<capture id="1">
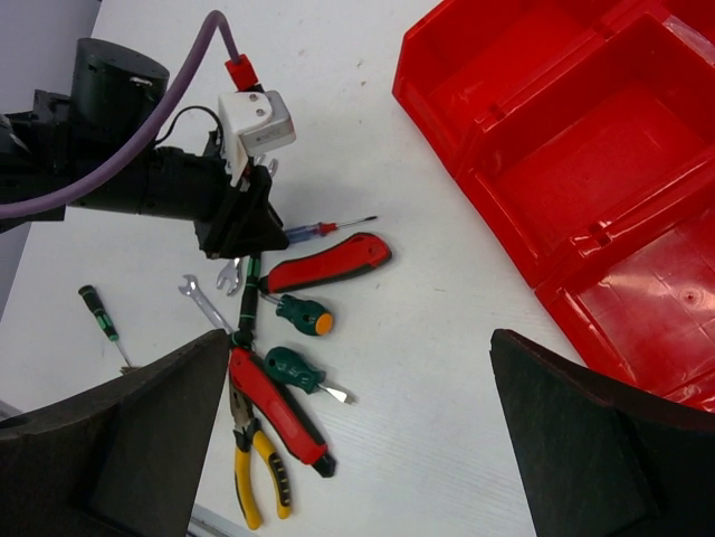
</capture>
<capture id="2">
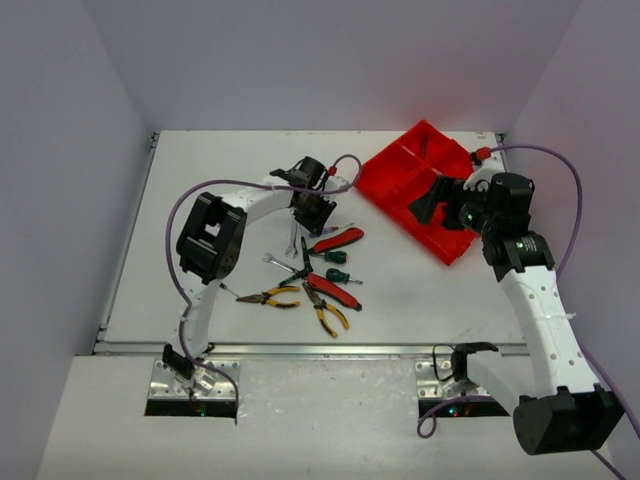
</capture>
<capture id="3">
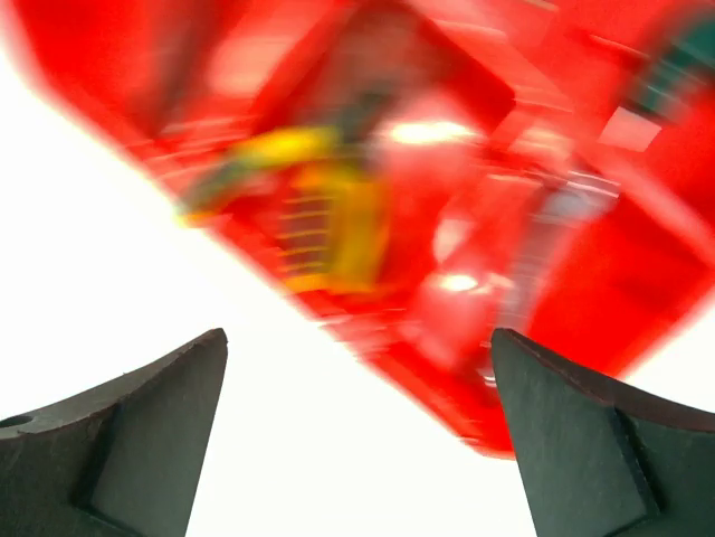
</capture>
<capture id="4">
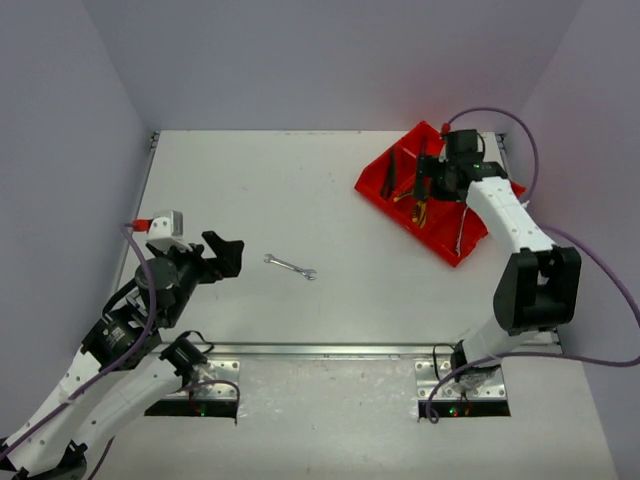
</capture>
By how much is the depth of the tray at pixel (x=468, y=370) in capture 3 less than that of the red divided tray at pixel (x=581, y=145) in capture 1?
8.2 centimeters

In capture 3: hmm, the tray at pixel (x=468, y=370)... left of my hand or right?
Right

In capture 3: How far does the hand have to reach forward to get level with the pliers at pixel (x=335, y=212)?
11.1 centimeters

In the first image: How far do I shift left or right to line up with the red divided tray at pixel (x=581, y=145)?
Right 19.0 centimeters

